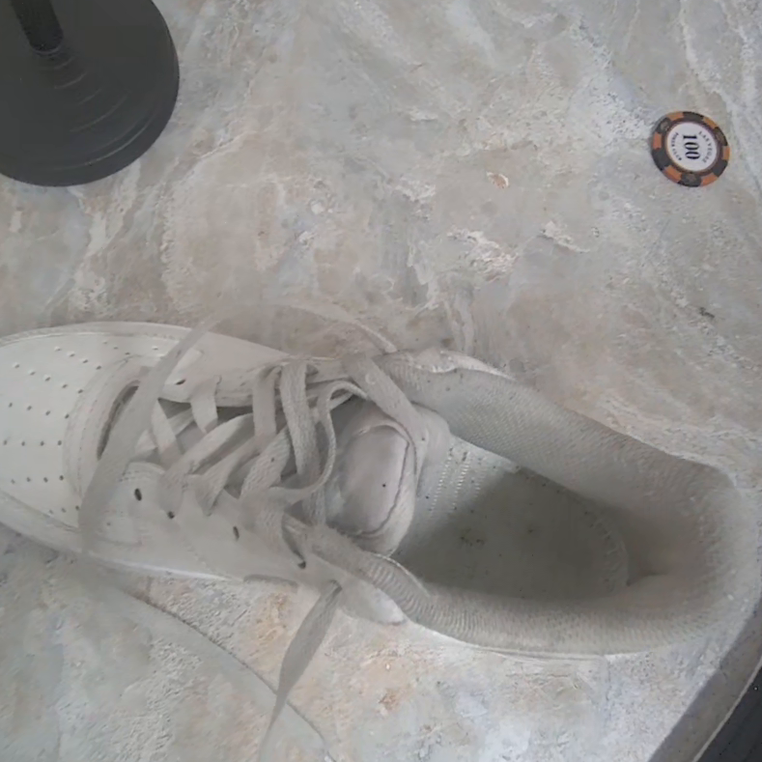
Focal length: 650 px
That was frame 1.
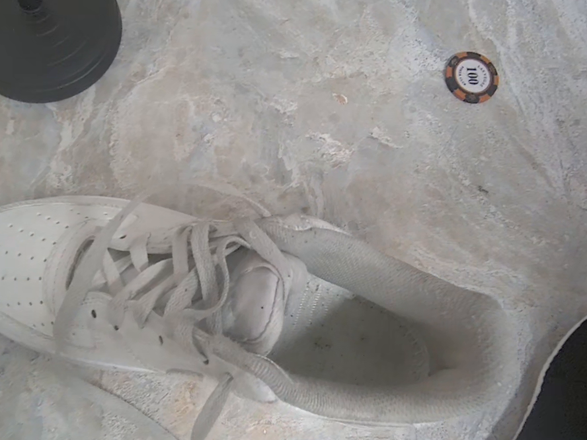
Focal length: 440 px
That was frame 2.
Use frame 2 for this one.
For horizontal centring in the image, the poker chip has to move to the left.
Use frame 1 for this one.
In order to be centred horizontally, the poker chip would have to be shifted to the left.
